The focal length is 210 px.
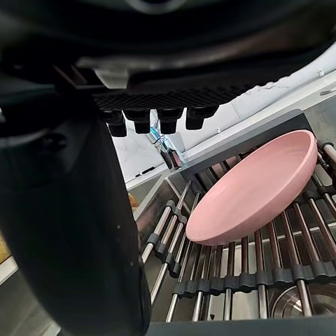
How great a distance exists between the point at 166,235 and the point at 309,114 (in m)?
0.279

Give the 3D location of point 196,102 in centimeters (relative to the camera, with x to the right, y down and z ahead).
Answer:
(1.0, -2.3, 7.6)

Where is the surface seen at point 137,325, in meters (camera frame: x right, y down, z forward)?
(-0.012, 0.061, 0.080)

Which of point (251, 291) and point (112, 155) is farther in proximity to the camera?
point (251, 291)

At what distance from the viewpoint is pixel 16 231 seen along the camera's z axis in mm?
50

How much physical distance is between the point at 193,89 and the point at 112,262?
0.057 metres

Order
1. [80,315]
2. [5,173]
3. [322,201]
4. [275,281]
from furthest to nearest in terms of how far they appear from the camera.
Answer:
[322,201] > [275,281] > [80,315] > [5,173]

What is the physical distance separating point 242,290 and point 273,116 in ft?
0.987

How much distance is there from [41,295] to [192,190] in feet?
1.194

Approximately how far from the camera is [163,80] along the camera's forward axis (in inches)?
2.14

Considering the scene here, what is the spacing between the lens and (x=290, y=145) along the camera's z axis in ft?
0.930

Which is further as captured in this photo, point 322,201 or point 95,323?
point 322,201

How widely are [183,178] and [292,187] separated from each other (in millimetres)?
248

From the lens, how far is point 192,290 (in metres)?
0.241

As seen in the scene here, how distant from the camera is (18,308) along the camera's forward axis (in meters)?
0.453

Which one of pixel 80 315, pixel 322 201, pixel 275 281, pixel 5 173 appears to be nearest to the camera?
pixel 5 173

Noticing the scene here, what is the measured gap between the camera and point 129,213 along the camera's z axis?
0.261 feet

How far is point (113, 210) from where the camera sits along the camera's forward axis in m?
0.064

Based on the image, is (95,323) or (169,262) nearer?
(95,323)

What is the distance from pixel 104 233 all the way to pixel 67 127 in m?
0.031

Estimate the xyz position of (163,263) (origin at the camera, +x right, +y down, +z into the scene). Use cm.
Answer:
(-0.5, 11.3, 24.8)

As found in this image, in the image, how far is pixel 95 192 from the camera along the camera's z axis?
5.6 centimetres

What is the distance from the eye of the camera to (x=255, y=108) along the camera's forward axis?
0.500 meters
